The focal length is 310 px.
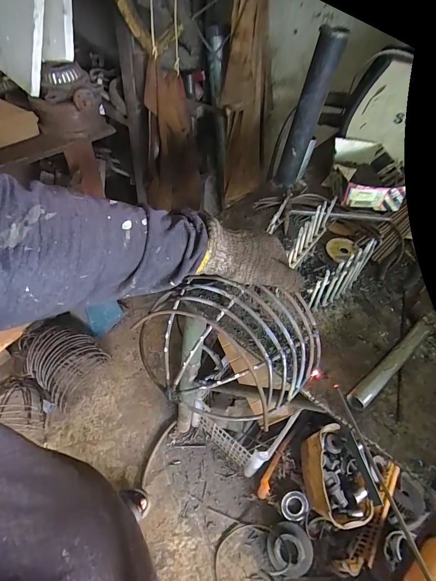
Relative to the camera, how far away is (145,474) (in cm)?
110.6

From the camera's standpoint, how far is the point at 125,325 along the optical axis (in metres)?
1.50

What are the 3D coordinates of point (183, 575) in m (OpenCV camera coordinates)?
(-0.105, 0.867, 0.957)

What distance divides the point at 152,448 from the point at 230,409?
33.3 cm

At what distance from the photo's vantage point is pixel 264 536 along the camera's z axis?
3.341ft

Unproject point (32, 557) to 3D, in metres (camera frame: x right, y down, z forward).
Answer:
(-0.111, 0.161, 0.189)

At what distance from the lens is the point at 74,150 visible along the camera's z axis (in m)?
1.08

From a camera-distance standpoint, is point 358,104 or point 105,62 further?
point 105,62

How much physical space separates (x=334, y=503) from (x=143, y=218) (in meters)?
1.04

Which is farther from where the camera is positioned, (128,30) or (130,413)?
(130,413)

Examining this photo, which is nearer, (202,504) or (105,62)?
(202,504)

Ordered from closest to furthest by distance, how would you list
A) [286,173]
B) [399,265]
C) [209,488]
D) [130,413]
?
[399,265] → [286,173] → [209,488] → [130,413]

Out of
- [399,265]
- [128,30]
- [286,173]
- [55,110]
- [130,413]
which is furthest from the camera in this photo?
[130,413]

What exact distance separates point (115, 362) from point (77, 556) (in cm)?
121.9

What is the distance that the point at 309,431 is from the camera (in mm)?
1115

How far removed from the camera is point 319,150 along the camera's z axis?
882 millimetres

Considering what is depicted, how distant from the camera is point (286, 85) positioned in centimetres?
113.6

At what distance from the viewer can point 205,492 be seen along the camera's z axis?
43.10 inches

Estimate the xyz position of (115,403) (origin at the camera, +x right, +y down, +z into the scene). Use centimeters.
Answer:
(-41.3, 45.3, 126.4)

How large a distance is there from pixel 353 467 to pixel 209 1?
152.1 cm

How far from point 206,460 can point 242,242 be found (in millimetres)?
1037

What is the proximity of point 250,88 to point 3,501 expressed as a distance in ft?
3.76

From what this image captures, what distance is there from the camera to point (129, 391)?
129.9cm
